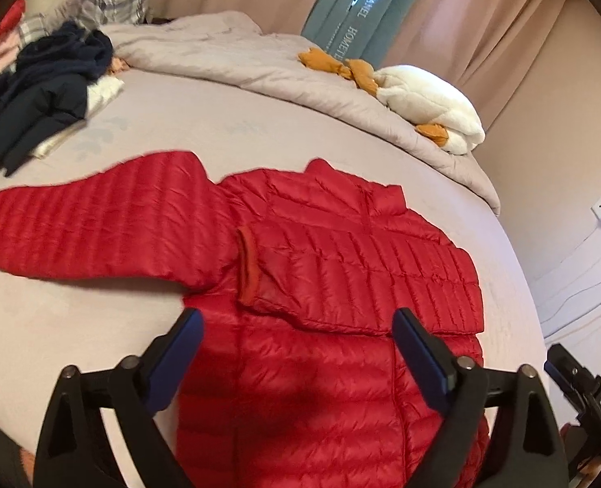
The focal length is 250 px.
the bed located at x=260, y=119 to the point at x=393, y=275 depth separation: 20 cm
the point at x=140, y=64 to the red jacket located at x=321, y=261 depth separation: 21 cm
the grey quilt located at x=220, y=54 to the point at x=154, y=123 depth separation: 18 cm
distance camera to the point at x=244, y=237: 24 cm
